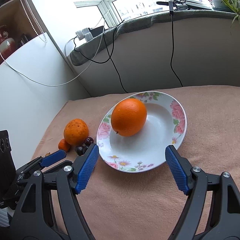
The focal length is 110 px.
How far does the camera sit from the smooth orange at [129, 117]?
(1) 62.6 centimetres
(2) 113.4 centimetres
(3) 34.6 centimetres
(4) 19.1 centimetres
4
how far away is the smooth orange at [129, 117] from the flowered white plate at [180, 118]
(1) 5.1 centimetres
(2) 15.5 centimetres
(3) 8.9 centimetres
3
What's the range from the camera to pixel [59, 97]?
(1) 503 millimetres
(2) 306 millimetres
1
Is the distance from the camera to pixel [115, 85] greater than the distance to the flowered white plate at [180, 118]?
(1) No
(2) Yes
2
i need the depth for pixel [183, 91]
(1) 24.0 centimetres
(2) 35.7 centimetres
1
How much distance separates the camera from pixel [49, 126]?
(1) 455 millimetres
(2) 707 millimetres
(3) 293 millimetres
1
